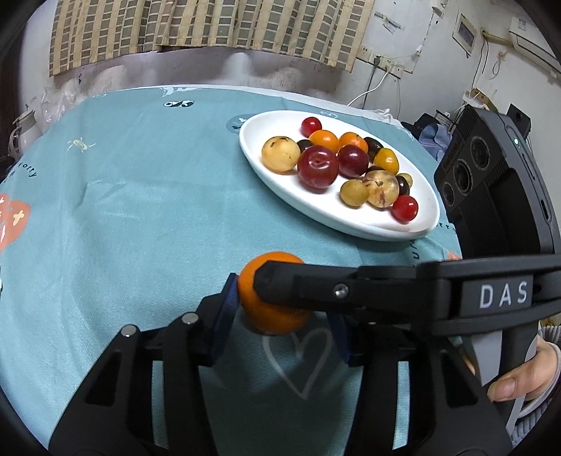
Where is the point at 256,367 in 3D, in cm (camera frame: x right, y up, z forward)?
(-1.3, -7.9, 9.8)

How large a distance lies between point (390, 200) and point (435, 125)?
3.438 ft

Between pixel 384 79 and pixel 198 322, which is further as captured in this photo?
pixel 384 79

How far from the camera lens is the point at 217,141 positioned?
0.794 feet

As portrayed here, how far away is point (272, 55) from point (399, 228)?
942 millimetres

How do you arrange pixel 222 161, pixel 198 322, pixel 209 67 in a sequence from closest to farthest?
1. pixel 198 322
2. pixel 222 161
3. pixel 209 67

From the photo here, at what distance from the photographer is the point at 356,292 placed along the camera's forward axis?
6.5cm

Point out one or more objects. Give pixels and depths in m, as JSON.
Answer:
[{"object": "matt teal cloth", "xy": [140, 210], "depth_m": 0.148}]

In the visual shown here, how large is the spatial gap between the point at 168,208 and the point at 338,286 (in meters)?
0.145

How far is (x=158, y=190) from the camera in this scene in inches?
6.58

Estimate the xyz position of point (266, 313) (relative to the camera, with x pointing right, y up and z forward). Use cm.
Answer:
(-0.6, -4.2, 9.3)

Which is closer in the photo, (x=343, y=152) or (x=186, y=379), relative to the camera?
(x=186, y=379)

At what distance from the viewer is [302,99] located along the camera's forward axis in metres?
0.479

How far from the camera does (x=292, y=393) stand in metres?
0.090

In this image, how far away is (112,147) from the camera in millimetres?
190

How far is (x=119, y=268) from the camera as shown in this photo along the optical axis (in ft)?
0.365

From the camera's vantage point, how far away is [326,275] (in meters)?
0.077

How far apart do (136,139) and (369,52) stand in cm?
114.1
